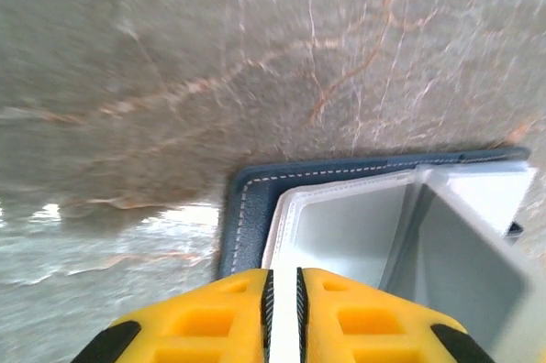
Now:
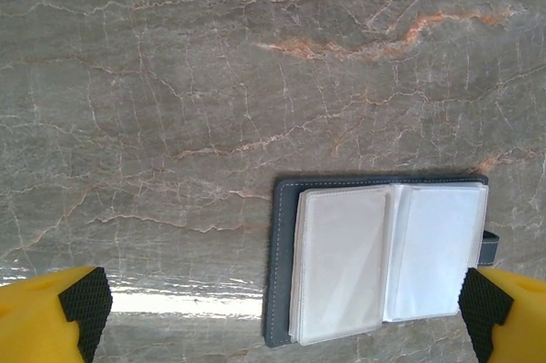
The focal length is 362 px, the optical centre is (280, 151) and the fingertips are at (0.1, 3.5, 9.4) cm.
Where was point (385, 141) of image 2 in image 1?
[404, 98]
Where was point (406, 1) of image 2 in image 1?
out of view
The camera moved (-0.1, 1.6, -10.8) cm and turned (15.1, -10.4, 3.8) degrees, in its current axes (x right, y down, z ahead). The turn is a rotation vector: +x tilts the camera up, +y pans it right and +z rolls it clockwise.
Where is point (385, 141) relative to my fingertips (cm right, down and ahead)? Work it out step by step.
In image 1: (404, 98)
Lens distortion: small
Without the rotation = (404, 98) rotated by (-15.1, 10.4, -3.8) degrees = (481, 183)
Parallax in x = 481 - 385 = 96 px
Pixels from centre = 481 - 280 = 201 px
Depth = (focal length * move right - pixels from centre * move ahead) / parallax = (362 * (-0.1) - 201 * (-10.8)) / 96 = (-36.2 - (-2170.8)) / 96 = 2134.6 / 96 = 22.2 cm
Right of the camera = (x - centre x) * depth / focal length = (385 - 280) * 22.2 / 362 = 6.4 cm
Down from the camera = (y - centre y) * depth / focal length = (141 - 151) * 22.2 / 362 = -0.6 cm
From the fingertips = (right, down, depth) - fingertips = (6.4, -0.6, 22.2) - (0.1, 3.5, 9.4) = (6.3, -4.1, 12.8) cm
Between the fingers? no
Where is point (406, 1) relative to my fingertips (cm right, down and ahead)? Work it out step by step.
In image 1: out of view, so can't triangulate
Estimated depth ≈ 21.1 cm
Right of the camera ≈ 7.5 cm
Down from the camera ≈ -8.8 cm
From the fingertips = (right, down, depth) - fingertips = (7.5, -8.8, 21.1) - (0.1, 3.5, 9.4) = (7.4, -12.3, 11.7) cm
Between the fingers? no
